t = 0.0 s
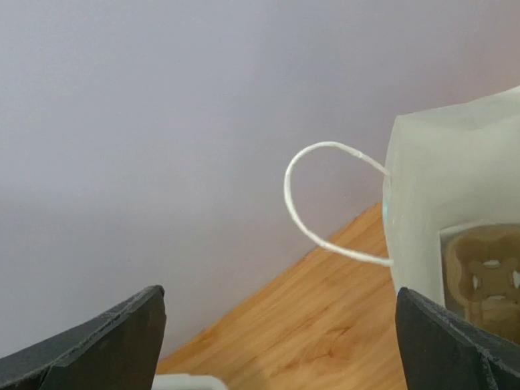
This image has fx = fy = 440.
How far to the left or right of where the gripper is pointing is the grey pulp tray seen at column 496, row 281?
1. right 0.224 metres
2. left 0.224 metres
1. right 0.224 metres
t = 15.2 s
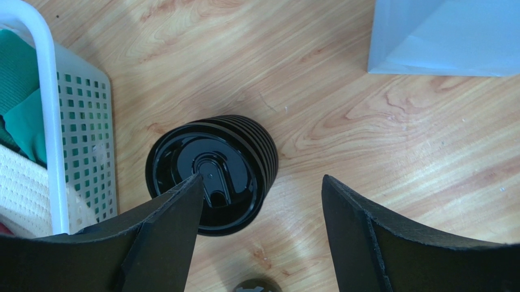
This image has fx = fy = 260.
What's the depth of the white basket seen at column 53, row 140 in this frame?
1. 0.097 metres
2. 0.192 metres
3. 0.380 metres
2. 0.192 metres
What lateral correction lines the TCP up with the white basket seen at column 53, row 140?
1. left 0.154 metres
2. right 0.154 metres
1. left 0.154 metres
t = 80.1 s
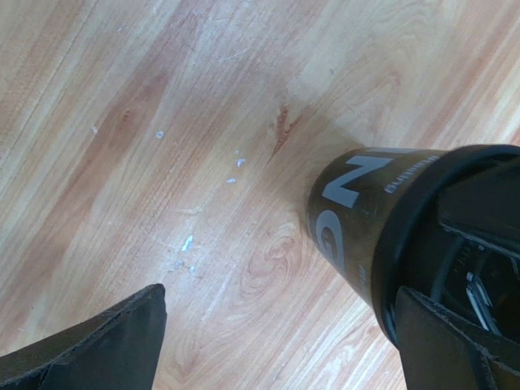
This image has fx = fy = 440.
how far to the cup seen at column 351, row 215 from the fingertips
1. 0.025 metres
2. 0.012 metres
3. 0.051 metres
3. 0.051 metres
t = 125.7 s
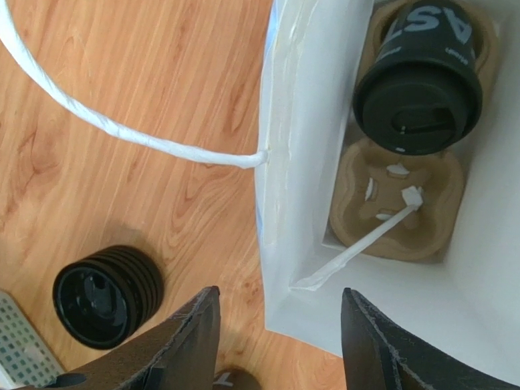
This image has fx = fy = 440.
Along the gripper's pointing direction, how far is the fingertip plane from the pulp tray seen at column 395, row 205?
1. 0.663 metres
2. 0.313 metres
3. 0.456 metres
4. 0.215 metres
4. 0.215 metres
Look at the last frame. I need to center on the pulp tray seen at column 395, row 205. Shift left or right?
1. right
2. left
1. right
